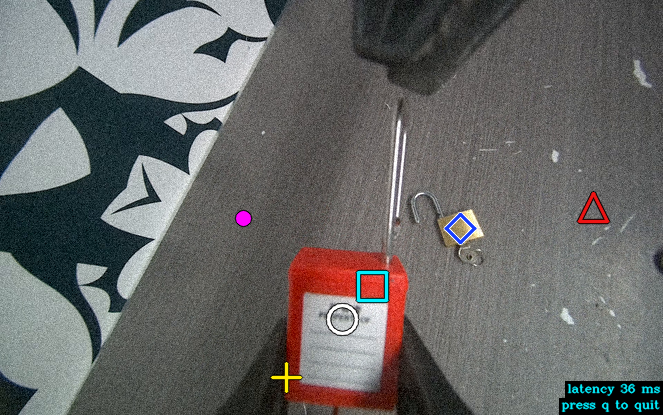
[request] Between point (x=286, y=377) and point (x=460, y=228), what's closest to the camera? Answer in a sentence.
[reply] Looking at point (x=286, y=377) and point (x=460, y=228), what sits nearer the lens is point (x=286, y=377).
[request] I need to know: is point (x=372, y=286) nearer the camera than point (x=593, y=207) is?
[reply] Yes.
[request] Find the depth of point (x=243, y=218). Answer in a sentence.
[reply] Point (x=243, y=218) lies at roughly 34.5 cm from the camera.
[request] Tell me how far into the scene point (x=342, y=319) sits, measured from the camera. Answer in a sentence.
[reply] The distance from the camera to point (x=342, y=319) is 7.5 cm.
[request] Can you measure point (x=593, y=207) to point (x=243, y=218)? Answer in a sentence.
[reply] Point (x=593, y=207) and point (x=243, y=218) are 39.4 cm apart.
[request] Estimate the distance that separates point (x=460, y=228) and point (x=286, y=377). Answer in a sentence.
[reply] A string stretched from point (x=460, y=228) to point (x=286, y=377) would measure 20.4 cm.
